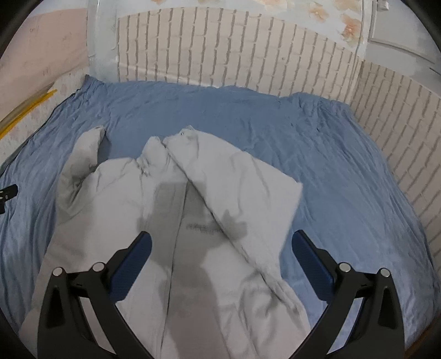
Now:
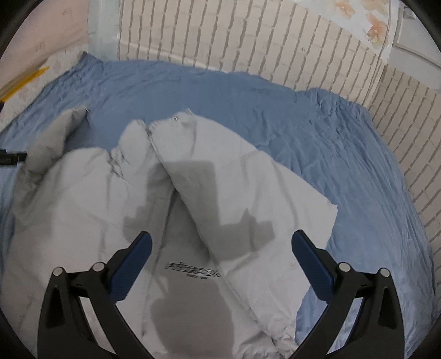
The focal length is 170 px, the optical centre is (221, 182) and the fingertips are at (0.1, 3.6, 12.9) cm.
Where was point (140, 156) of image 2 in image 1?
[162, 161]
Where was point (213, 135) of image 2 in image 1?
[210, 144]
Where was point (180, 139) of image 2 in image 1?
[187, 149]
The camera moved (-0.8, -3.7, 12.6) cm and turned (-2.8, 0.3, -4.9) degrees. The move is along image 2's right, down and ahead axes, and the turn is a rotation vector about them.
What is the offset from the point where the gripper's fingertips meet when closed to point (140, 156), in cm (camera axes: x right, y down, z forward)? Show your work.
Match in image 1: (162, 161)
Lens distortion: too large to triangulate
Depth ≈ 24.5 cm
Right of the camera ≈ -12.9 cm
Down from the camera ≈ -4.0 cm
Offset = (right, down, depth) - fingertips = (-12.9, -4.0, 24.5) - (0.1, 3.6, 12.9) = (-13.0, -7.6, 11.6) cm
Between the fingers? no
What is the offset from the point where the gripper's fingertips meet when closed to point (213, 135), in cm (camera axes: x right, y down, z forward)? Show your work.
Match in image 1: (210, 144)
Lens distortion: small
Without the rotation = (210, 144) rotated by (2.8, -0.3, 4.9) degrees = (213, 134)
Shift in y = 134 - 135 = -1 px, too small to triangulate
Depth ≈ 25.8 cm
Right of the camera ≈ -1.3 cm
Down from the camera ≈ -7.3 cm
Offset = (right, down, depth) - fingertips = (-1.3, -7.3, 25.8) - (0.1, 3.6, 12.9) = (-1.4, -10.9, 12.9) cm
Between the fingers? no
